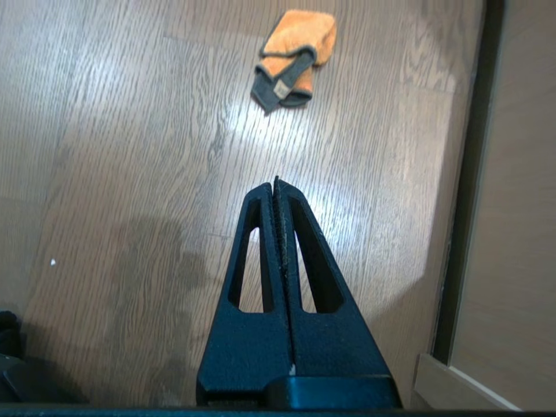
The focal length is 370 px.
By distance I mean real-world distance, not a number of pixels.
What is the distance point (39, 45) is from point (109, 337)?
1.541ft

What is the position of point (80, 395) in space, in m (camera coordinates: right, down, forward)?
(-0.300, 0.283, 0.530)

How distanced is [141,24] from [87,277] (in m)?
0.408

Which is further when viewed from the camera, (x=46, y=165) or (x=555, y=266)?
(x=46, y=165)

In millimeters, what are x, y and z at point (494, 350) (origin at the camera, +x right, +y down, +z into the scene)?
(261, 172, 471)

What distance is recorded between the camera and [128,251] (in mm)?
550

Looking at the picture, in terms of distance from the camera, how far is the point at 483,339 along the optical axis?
0.490 meters

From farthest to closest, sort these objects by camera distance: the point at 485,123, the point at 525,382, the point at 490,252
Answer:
the point at 485,123 → the point at 490,252 → the point at 525,382

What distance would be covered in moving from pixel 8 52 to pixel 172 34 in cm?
26.0

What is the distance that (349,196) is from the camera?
59.9 centimetres

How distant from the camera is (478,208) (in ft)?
1.849

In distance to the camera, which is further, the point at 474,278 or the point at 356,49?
the point at 356,49

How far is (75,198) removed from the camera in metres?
0.542

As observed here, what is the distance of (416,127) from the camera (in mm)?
622

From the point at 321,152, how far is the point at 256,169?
0.108 metres

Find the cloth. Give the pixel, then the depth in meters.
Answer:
[295, 55], 0.551 meters

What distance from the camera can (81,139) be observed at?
0.548m

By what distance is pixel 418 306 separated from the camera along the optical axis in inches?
23.85
